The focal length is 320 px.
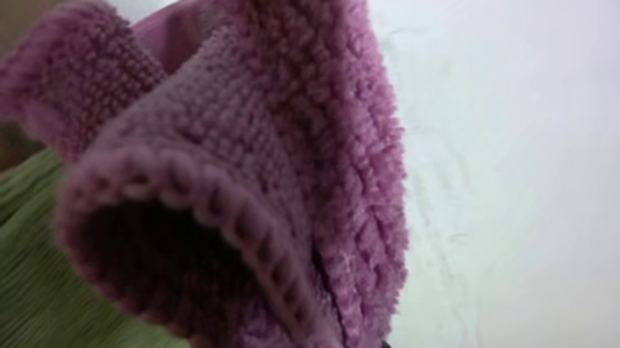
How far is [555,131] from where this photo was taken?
0.780 ft

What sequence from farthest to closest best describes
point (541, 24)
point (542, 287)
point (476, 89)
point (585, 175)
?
point (542, 287), point (585, 175), point (476, 89), point (541, 24)

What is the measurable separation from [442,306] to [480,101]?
29.5 centimetres

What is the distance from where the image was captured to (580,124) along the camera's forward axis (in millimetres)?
230

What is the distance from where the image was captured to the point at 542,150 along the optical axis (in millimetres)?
250

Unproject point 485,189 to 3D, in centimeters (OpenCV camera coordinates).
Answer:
(15.7, 1.4, 28.5)

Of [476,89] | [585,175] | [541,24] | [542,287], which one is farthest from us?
[542,287]

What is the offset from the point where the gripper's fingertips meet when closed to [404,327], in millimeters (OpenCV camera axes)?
(136, 193, 366)

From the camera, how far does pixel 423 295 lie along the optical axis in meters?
0.399

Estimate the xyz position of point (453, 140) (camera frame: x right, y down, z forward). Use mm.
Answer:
(116, -28, 258)

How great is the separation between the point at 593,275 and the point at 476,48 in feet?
0.968

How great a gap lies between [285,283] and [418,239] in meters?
0.307

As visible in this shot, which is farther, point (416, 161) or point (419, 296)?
point (419, 296)

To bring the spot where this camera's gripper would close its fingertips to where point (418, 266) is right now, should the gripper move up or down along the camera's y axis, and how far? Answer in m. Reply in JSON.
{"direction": "down", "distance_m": 0.073}

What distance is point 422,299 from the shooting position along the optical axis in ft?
1.330

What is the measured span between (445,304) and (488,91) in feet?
0.964

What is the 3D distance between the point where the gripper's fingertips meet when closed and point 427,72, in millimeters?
190

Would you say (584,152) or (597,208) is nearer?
(584,152)

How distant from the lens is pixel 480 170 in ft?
0.892

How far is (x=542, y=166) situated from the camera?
259 mm

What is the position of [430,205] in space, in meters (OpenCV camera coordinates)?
(0.114, 0.030, 0.306)

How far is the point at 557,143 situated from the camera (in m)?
0.244

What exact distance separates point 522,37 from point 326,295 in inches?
8.69

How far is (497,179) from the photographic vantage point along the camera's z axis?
0.275 metres

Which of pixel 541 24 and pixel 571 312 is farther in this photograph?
pixel 571 312
